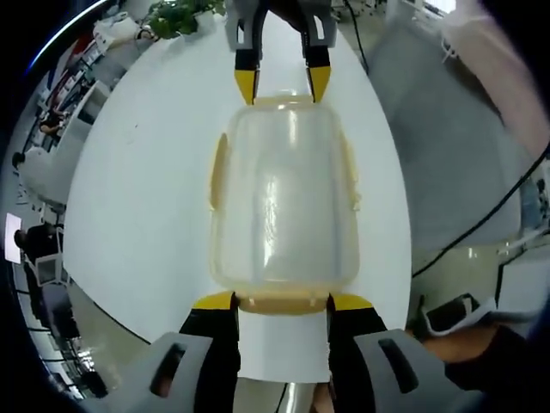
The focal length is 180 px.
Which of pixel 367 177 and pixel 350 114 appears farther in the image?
pixel 350 114

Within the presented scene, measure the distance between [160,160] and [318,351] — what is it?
427mm

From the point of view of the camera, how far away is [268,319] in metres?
0.208

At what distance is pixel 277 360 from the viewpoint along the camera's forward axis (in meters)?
0.191

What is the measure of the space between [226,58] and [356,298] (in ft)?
1.855

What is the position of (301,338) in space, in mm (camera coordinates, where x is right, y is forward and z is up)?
(28, 196, -176)

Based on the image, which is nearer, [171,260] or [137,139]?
[171,260]

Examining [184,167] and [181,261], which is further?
[184,167]

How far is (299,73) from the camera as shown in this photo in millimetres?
306

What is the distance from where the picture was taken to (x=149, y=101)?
14.75 inches

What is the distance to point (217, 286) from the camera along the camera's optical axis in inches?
8.96

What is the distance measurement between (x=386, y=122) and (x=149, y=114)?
563 mm

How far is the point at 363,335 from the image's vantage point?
55 mm

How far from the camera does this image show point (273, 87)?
0.991 feet

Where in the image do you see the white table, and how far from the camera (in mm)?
[130, 215], 281 mm

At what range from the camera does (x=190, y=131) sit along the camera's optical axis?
0.303 metres

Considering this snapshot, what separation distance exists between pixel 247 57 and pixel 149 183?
0.292 meters

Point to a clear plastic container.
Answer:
(282, 197)

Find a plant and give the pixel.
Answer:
(181, 13)

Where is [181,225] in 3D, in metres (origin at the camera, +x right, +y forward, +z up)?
(-0.156, 0.257, -0.031)

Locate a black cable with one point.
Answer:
[481, 224]
